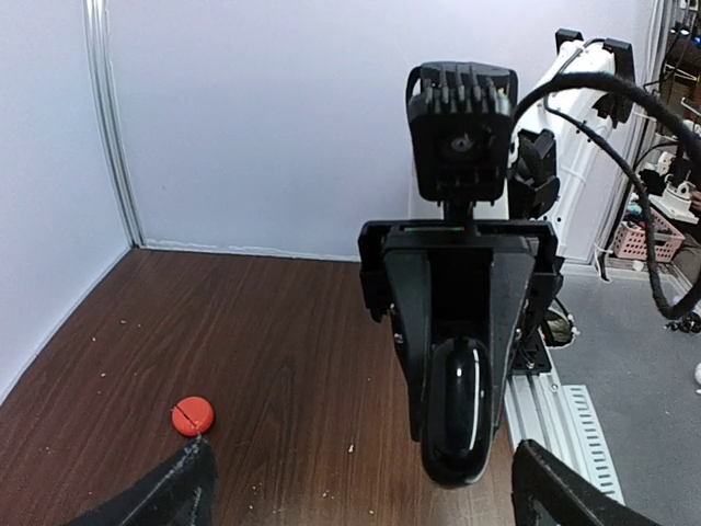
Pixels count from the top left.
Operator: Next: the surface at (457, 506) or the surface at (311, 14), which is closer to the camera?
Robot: the surface at (457, 506)
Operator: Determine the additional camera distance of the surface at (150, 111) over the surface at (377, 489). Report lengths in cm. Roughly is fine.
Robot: 26cm
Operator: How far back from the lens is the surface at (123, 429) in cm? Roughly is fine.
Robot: 36cm
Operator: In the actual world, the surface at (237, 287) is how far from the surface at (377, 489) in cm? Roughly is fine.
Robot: 40cm
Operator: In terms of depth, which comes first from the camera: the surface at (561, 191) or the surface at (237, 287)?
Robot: the surface at (561, 191)
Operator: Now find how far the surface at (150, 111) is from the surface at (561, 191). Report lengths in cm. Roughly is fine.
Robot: 71cm
